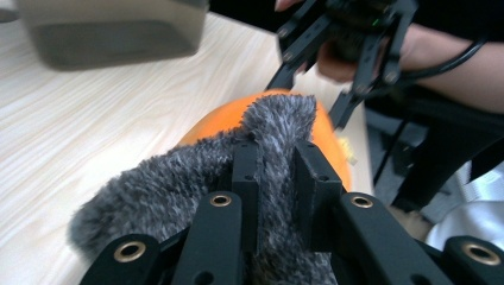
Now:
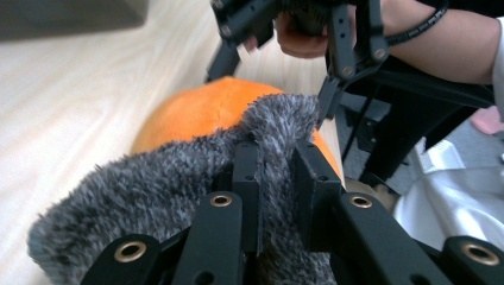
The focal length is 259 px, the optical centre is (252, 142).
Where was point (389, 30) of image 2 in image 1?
[422, 62]
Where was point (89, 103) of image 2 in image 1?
[152, 120]
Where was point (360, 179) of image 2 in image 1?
[393, 204]
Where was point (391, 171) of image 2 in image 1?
[428, 199]
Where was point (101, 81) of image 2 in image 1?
[162, 101]
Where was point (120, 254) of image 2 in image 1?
on the gripper
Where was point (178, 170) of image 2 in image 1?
moved
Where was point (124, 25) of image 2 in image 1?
[181, 54]
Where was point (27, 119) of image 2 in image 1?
[107, 131]
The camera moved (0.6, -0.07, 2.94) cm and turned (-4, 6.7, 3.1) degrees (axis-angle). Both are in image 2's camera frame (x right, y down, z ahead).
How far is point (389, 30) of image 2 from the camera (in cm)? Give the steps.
Same point in image 1: (422, 62)
Lens distortion: small
With the camera's turn undone = (422, 62) rotated by (4, -6.7, -3.1) degrees = (380, 40)
Parallax in y = 40 - 30 = 10 px
Pixels from centre = 40 - 142 = -102 px
Depth = (focal length * move down - pixels from centre * move ahead) / parallax = (259 * (-0.07) - (-102) * 2.94) / 10 = (-18.13 - (-299.88)) / 10 = 281.75 / 10 = 28.2 cm
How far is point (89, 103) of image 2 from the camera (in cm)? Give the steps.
Same point in image 1: (152, 120)
Lens distortion: small
With the camera's turn undone = (152, 120) rotated by (4, -6.7, -3.1) degrees = (113, 107)
Parallax in x = 113 - 89 = 24 px
Pixels from centre = 113 - 252 = -139 px
Depth = (focal length * move right - pixels from centre * move ahead) / parallax = (259 * 0.6 - (-139) * 2.94) / 24 = (155.4 - (-408.66)) / 24 = 564.06 / 24 = 23.5 cm
